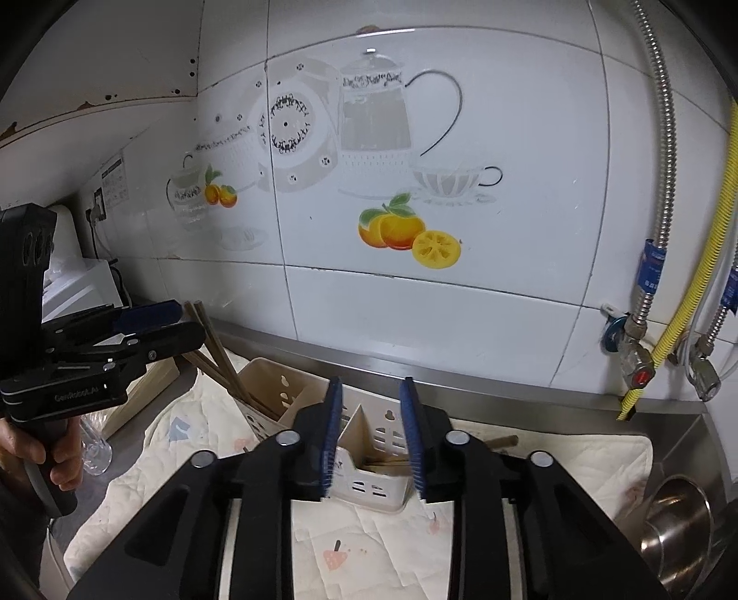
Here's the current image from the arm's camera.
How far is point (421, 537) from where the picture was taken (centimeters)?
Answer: 24
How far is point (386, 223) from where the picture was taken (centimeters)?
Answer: 26
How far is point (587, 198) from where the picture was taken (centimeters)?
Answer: 17
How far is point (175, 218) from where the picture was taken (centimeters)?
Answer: 36
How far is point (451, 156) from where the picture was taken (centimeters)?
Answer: 20
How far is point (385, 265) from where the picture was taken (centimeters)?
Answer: 28
